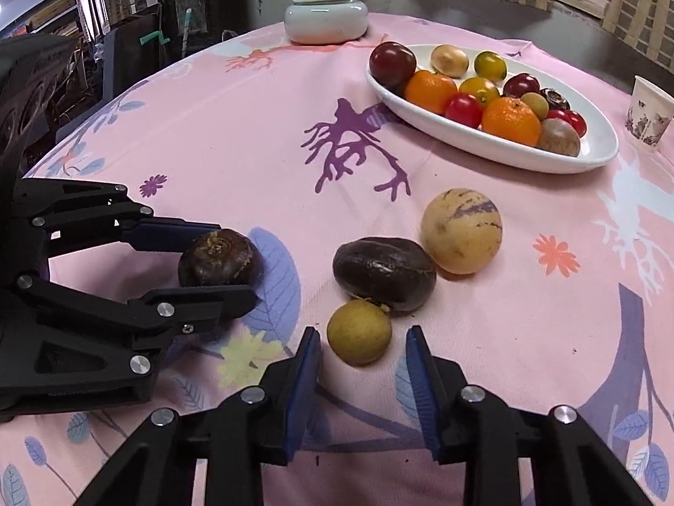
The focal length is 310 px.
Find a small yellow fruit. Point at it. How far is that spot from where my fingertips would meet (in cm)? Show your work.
Where the fingertips would meet: pixel (366, 343), depth ≈ 12.9 cm
Small yellow fruit: pixel (359, 331), depth ≈ 11.4 cm
Ahead = object depth - fingertip depth = 11.4 - 12.9 = -1.5 cm
Right of the fingertips ≈ -0.3 cm
Down from the fingertips ≈ -0.9 cm
Straight-line distance = √(ahead² + right² + down²) = √((-1.5)² + (-0.3)² + (-0.9)²) = 1.8 cm
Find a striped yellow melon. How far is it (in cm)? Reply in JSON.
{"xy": [461, 231], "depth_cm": 13.2}
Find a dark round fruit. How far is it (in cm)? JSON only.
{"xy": [219, 258], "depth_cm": 13.8}
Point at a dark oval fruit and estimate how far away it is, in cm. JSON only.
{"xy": [385, 273], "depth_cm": 12.0}
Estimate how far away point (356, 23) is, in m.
0.391
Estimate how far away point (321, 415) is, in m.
0.115
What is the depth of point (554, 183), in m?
0.201
